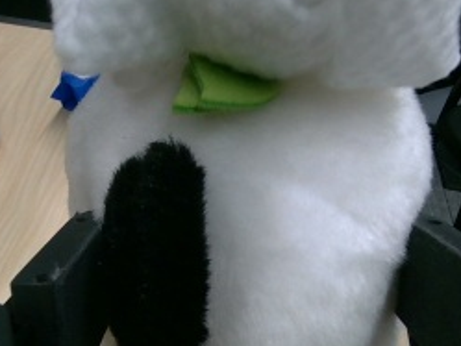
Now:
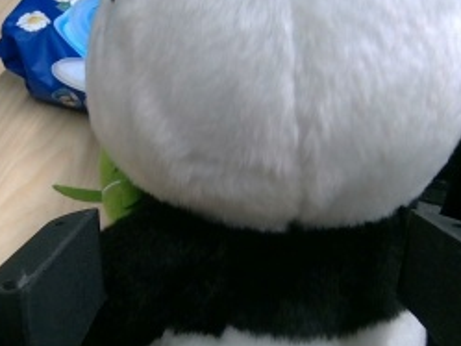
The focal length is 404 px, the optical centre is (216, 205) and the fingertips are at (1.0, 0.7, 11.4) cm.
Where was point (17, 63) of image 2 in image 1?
[72, 103]
